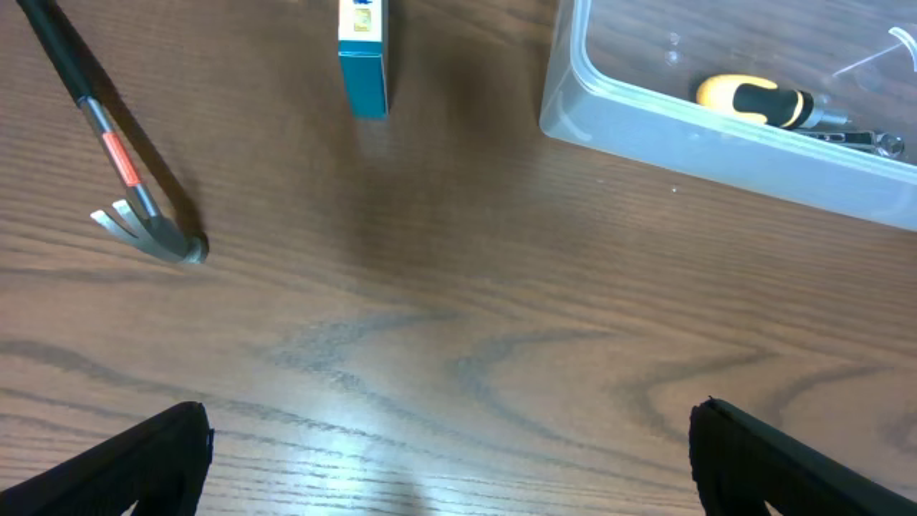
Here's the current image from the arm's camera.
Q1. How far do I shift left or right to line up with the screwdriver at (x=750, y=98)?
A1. Right by 182 mm

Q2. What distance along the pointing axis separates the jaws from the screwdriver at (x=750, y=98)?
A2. 236 mm

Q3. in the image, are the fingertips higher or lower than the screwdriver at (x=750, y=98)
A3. Lower

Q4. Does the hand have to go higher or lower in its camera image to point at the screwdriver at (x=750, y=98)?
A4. Up

